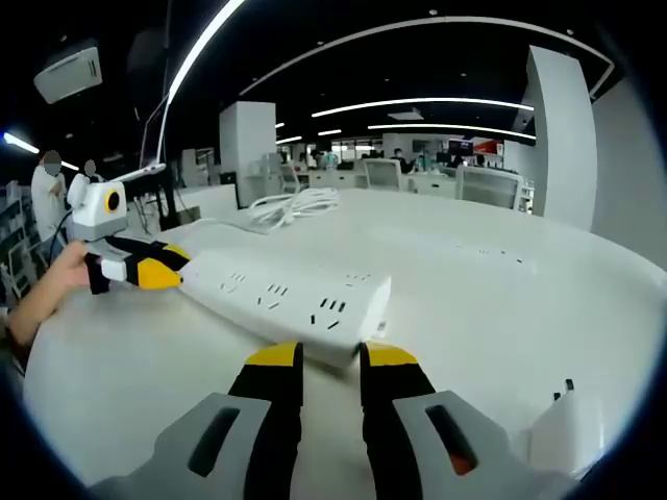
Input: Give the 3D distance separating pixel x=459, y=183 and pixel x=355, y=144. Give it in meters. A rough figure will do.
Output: Approx. 4.26m
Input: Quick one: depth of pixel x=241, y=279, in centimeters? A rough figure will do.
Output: Approx. 18cm
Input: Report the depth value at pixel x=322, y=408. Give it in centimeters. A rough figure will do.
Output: Approx. 10cm
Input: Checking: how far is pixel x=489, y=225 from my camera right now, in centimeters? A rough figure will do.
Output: Approx. 40cm
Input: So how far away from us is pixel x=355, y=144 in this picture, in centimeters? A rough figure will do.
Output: Approx. 488cm
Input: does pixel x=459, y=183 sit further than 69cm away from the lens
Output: Yes
